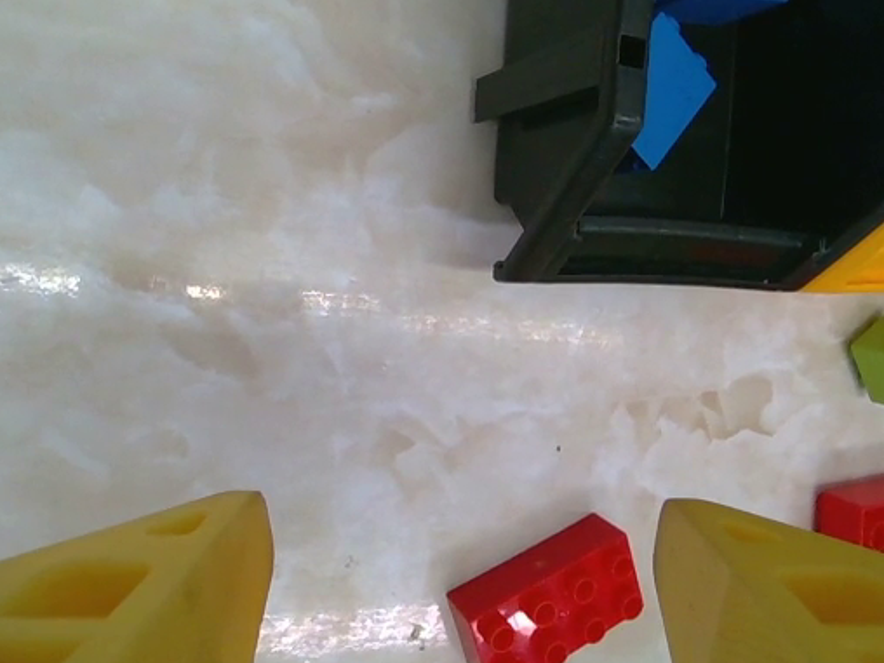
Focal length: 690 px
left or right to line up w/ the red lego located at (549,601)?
Right.

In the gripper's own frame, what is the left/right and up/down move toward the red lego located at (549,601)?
2.9cm right, then 12.3cm down.

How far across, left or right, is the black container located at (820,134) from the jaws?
12.0cm right.

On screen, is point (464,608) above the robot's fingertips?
No.

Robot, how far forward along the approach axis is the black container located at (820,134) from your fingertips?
15.9cm.

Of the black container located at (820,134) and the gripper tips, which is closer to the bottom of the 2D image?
The gripper tips.

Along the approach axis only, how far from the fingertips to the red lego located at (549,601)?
8.7cm.

